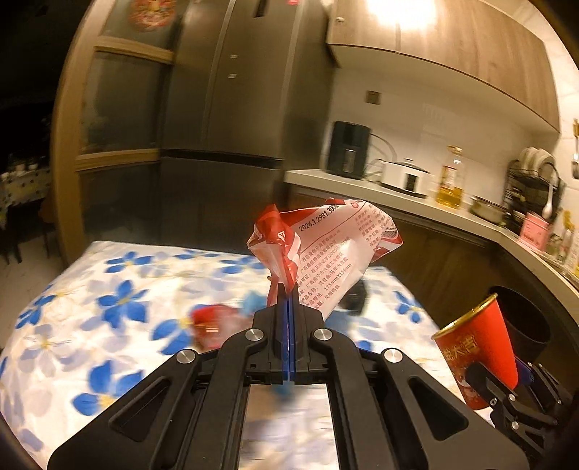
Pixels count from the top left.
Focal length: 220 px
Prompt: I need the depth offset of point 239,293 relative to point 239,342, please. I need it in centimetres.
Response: Point 239,293 is farther by 28 centimeters.

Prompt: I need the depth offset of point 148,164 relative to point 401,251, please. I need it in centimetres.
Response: Point 148,164 is farther by 20 centimeters.

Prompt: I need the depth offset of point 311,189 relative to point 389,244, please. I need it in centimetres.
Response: Point 311,189 is farther by 74 centimeters.

